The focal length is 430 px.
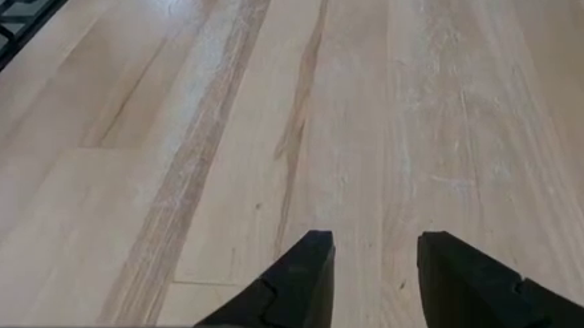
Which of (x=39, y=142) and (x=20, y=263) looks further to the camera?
(x=39, y=142)

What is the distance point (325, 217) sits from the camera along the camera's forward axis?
202 mm

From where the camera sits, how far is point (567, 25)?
27.3 centimetres

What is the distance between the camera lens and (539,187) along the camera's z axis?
195 mm

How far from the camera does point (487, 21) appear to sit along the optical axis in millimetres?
287

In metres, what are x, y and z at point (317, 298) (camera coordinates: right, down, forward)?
(0.005, 0.023, 0.073)

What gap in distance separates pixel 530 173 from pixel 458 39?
11.8 cm

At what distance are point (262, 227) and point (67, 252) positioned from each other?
92 millimetres

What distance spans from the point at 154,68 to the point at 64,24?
0.11m

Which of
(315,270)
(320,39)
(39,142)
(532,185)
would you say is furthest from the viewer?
(320,39)

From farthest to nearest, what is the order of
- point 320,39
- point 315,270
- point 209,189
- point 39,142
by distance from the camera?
point 320,39, point 39,142, point 209,189, point 315,270

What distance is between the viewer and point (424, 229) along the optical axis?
0.622 ft

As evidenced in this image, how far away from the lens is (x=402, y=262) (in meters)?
0.18

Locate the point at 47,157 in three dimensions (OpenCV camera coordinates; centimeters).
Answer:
(-13.7, -0.4, 25.7)

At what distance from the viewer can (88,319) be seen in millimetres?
187

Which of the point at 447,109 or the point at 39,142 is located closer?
the point at 447,109

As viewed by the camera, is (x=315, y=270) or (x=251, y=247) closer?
(x=315, y=270)

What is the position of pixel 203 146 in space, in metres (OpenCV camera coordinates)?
(-0.048, -0.009, 0.245)

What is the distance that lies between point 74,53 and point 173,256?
203 mm

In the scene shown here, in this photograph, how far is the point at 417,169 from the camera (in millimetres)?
213

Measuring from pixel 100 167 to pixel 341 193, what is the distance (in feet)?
0.44

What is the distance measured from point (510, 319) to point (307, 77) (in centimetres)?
22.8

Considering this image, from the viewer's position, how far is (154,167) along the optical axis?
0.786 feet
